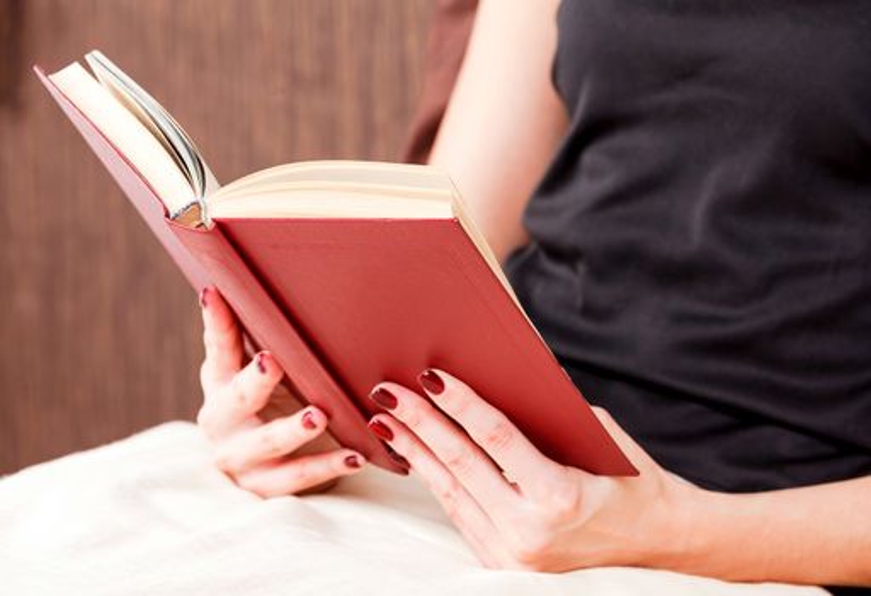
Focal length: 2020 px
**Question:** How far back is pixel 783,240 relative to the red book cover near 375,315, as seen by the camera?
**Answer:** 15.4 cm.

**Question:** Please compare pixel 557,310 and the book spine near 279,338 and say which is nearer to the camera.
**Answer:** The book spine near 279,338.

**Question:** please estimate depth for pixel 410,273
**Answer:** 77.8 cm.

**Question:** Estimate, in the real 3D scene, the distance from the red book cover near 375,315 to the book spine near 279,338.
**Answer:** 6.7 cm.

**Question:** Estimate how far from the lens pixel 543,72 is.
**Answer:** 114.3 cm.

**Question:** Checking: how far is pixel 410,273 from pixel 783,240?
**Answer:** 26.6 cm.

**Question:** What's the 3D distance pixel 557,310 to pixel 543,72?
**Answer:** 16.0 cm.

